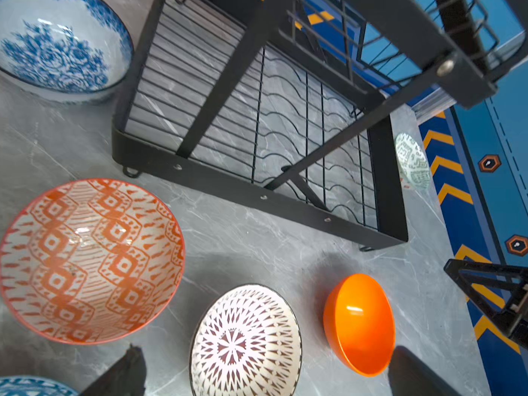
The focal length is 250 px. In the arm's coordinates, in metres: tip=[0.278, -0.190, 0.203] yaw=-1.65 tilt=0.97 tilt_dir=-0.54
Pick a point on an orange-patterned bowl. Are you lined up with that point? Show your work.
Orange-patterned bowl: pixel (92, 252)
Spot straight below the gripper: (159, 338)
Gap right in the picture ~ -0.069 m
Gap up in the picture ~ 0.070 m
Picture right, in the arm's axes = (cos(yaw), sin(yaw)) = (cos(-1.65), sin(-1.65)) = (-0.079, -0.997)
Picture up, in the arm's axes = (-sin(yaw), cos(yaw)) = (0.997, -0.079)
Move = gap right * picture right + gap up * picture up = -0.069 * (-0.079, -0.997) + 0.070 * (0.997, -0.079) = (0.075, 0.063) m
New position = tip + move = (0.278, -0.190) + (0.075, 0.063) = (0.353, -0.127) m
Distance to move = sqrt(0.075**2 + 0.063**2) = 0.098 m
Lined up (within 0.02 m)? 0.098 >= 0.02, so no
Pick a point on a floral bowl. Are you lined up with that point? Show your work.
Floral bowl: pixel (57, 45)
Spot straight below the gripper: (159, 338)
Gap right in the picture ~ -0.136 m
Gap up in the picture ~ 0.260 m
Picture right, in the arm's axes = (cos(yaw), sin(yaw)) = (cos(-1.65), sin(-1.65)) = (-0.079, -0.997)
Picture up, in the arm's axes = (-sin(yaw), cos(yaw)) = (0.997, -0.079)
Move = gap right * picture right + gap up * picture up = -0.136 * (-0.079, -0.997) + 0.260 * (0.997, -0.079) = (0.270, 0.115) m
New position = tip + move = (0.278, -0.190) + (0.270, 0.115) = (0.548, -0.075) m
Distance to move = sqrt(0.270**2 + 0.115**2) = 0.293 m
Lined up (within 0.02 m)? 0.293 >= 0.02, so no
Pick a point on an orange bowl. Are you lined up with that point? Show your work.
Orange bowl: pixel (359, 326)
Spot straight below the gripper: (159, 338)
Gap right in the picture ~ 0.267 m
Gap up in the picture ~ 0.006 m
Picture right, in the arm's axes = (cos(yaw), sin(yaw)) = (cos(-1.65), sin(-1.65)) = (-0.079, -0.997)
Picture up, in the arm's axes = (-sin(yaw), cos(yaw)) = (0.997, -0.079)
Move = gap right * picture right + gap up * picture up = 0.267 * (-0.079, -0.997) + 0.006 * (0.997, -0.079) = (-0.015, -0.267) m
New position = tip + move = (0.278, -0.190) + (-0.015, -0.267) = (0.263, -0.457) m
Distance to move = sqrt((-0.015)**2 + (-0.267)**2) = 0.267 m
Lined up (within 0.02 m)? 0.267 >= 0.02, so no
